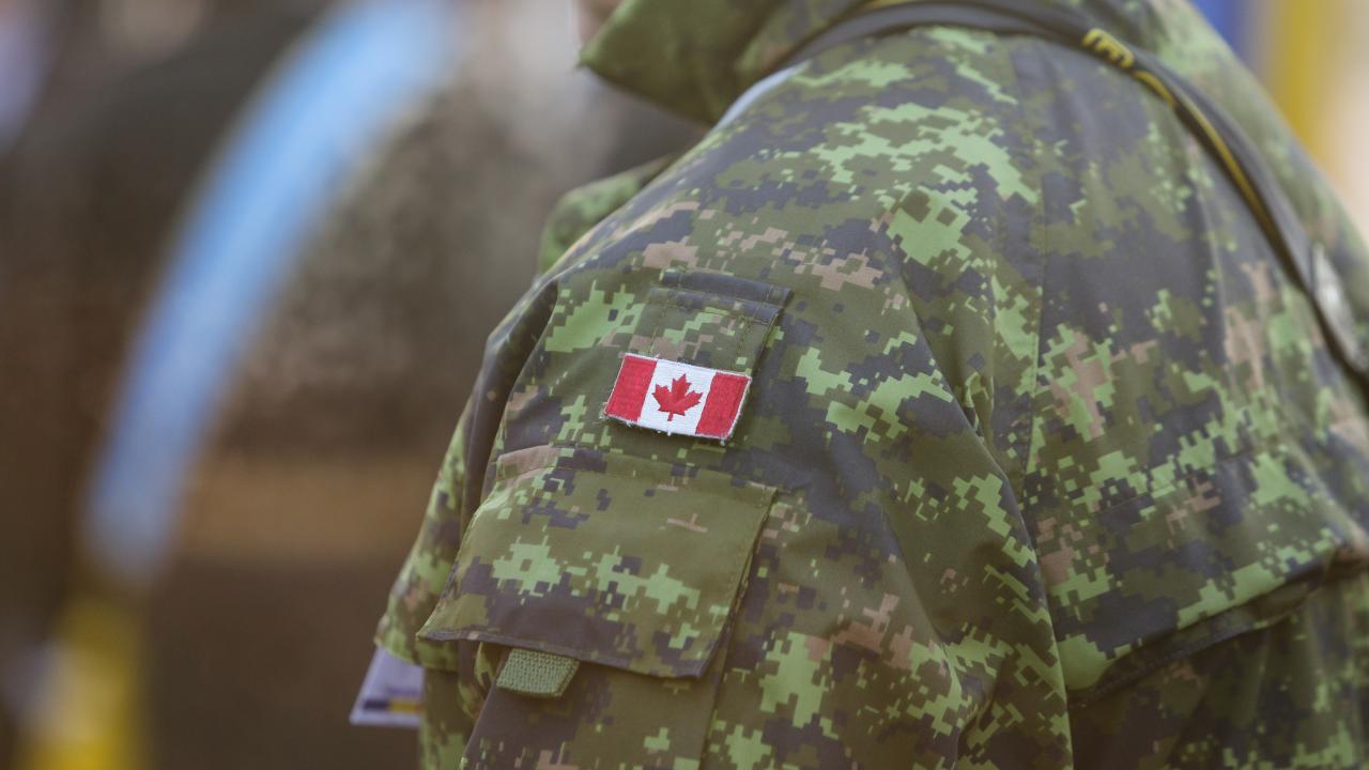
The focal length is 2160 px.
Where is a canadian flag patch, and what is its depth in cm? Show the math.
Pixel: (676, 396)
Endpoints: (614, 389), (741, 404)
Size in the image = √((741 - 614)² + (404 - 389)²) = 128 px
Physical size ≈ 5.6 cm
Distance = focal length · physical size / size in the image = 2160 · 5.6 / 128 = 94.5 cm
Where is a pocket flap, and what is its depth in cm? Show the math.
Pixel: (602, 559)
Endpoints: (449, 581), (753, 545)
Size in the image = √((753 - 449)² + (581 - 545)²) = 306 px
Physical size ≈ 13.2 cm
Distance = focal length · physical size / size in the image = 2160 · 13.2 / 306 = 93.2 cm
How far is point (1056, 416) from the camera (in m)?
0.978
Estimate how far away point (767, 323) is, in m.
0.948
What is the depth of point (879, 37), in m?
1.091
